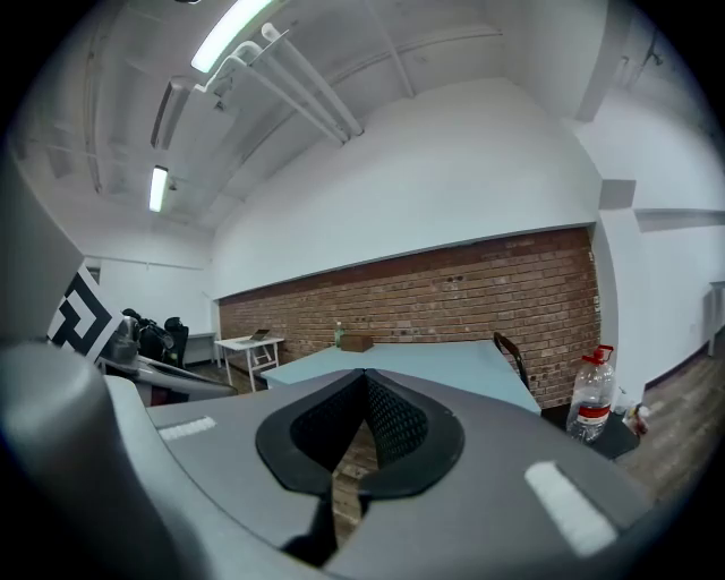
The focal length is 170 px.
depth of pixel x=454, y=152
(Unit: centimeters) Roughly is fine. Don't use digits. Ninety-nine centimetres
Is pixel x=255, y=203 nearer the camera than pixel x=427, y=244, or is it the reverse? Pixel x=427, y=244
How far are pixel x=441, y=307 and pixel x=454, y=152 from each other in centimeters? Roughly is fine. Don't use digits. One hundred seventeen centimetres
Need depth of pixel x=309, y=240 from the camera. (Unit: centimeters) Roughly is fine. Don't use digits. One hundred sixty-one centimetres
Taking depth into account, what's the distance between pixel x=445, y=199 and pixel x=427, y=244 in centimeters? Roughly is fine. Don't use digits. Thirty-four centimetres
What is the depth value of pixel x=441, y=307 in centimeters? Roughly is fine. Don't use digits. One hundred fifteen centimetres
Is the gap between the camera and pixel x=445, y=199 smaller than 250 centimetres? Answer yes or no. Yes
